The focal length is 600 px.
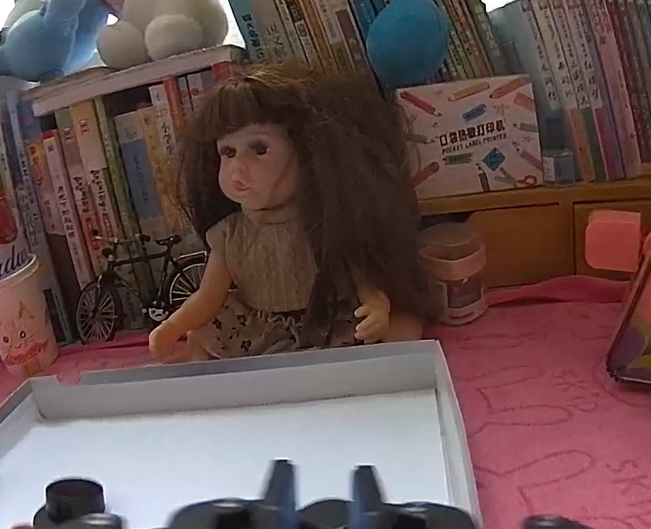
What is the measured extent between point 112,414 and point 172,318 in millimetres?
85

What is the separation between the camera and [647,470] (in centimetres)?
26.4

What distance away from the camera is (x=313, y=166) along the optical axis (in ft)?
1.346

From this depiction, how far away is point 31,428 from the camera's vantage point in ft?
1.293

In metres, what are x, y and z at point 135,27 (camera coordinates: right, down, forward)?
(-0.187, -0.242, 0.548)

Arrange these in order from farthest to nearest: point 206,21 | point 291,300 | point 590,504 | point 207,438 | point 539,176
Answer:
point 206,21, point 539,176, point 291,300, point 207,438, point 590,504

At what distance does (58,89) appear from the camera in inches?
20.70

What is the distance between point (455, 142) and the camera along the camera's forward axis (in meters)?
0.495

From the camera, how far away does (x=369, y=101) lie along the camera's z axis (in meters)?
0.431

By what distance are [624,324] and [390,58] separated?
293mm

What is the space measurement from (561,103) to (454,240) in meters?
0.164

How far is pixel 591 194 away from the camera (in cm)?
48.4

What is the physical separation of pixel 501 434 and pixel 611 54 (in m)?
0.366

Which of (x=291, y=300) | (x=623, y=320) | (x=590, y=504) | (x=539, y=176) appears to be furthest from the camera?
(x=539, y=176)

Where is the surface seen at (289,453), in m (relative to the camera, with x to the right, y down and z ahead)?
(-0.021, 0.108, 0.332)

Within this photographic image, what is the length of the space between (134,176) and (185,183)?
0.391 ft

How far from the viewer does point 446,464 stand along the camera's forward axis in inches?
11.70

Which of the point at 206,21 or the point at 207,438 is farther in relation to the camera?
the point at 206,21

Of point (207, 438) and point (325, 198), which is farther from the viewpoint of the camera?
point (325, 198)

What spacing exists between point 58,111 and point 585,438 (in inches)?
20.88

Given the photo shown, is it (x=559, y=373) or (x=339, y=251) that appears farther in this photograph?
(x=339, y=251)

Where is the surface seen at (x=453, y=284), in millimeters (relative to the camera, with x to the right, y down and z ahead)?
(99, 15, 460)

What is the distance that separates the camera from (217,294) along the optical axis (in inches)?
18.58
